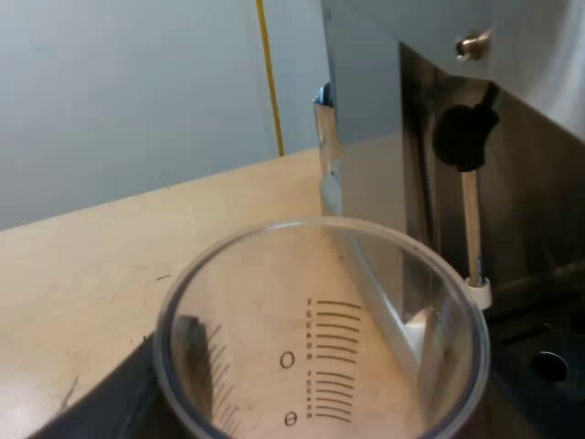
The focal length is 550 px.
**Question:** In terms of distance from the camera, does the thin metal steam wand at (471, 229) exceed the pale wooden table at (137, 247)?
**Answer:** Nope

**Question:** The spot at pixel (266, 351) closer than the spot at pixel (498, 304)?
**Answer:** Yep

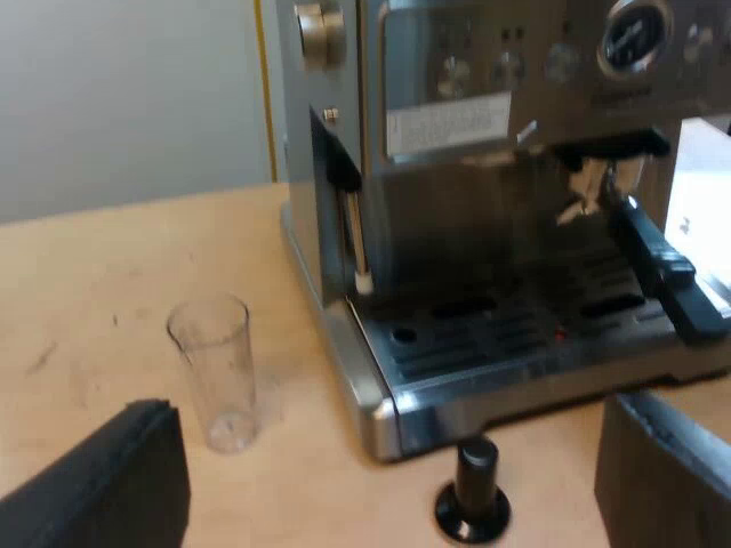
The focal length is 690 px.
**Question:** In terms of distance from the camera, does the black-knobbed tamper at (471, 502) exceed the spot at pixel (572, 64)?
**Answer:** Yep

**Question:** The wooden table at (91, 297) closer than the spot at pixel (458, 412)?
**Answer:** Nope

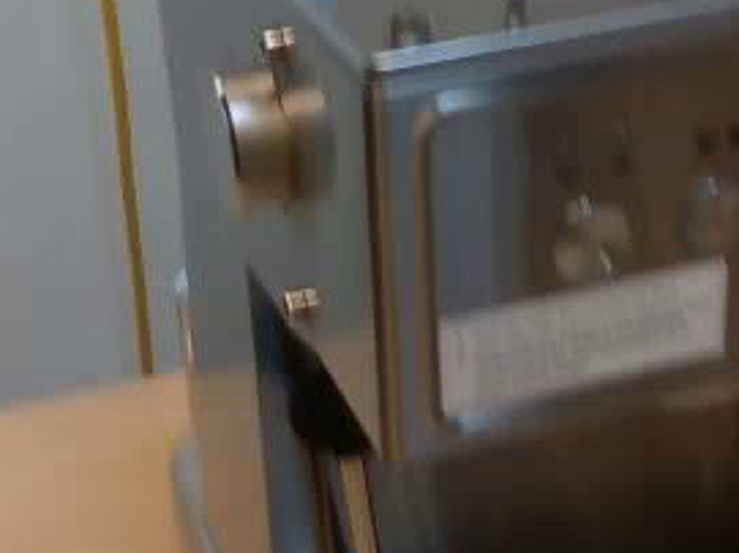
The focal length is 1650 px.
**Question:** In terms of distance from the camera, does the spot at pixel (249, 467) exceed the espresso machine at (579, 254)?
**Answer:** Yep

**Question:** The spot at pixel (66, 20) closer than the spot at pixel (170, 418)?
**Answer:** Nope

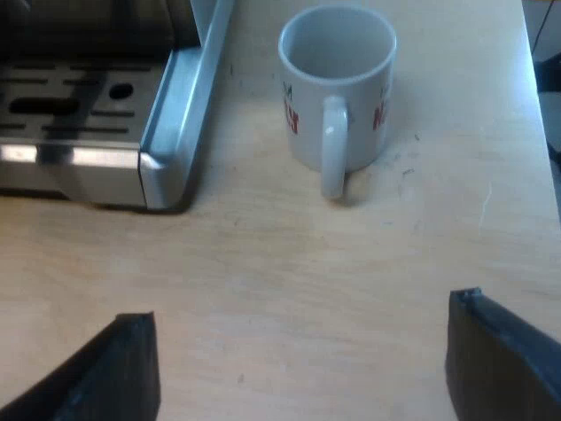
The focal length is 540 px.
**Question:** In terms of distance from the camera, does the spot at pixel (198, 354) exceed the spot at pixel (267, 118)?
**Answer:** Nope

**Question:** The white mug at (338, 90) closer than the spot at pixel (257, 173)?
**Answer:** Yep

